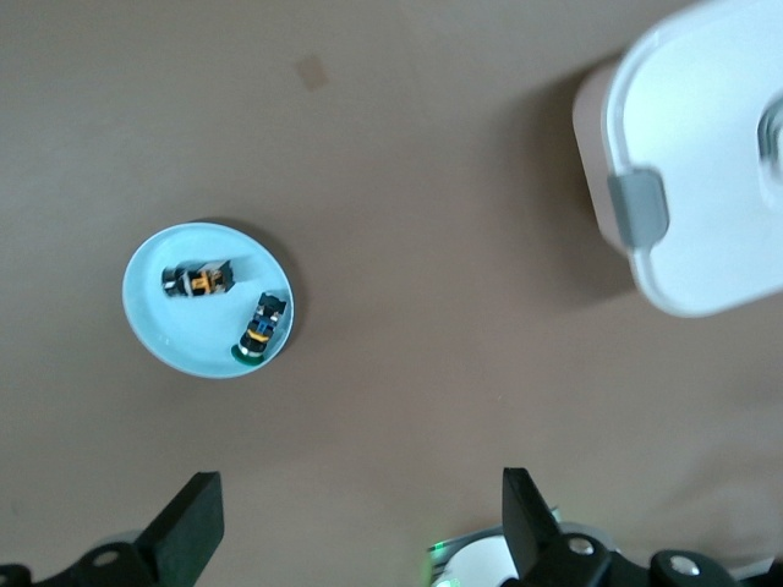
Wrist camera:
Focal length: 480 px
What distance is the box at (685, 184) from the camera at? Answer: 36.2 centimeters
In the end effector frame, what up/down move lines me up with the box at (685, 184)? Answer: up 13.3 centimeters
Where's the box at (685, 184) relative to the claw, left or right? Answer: right
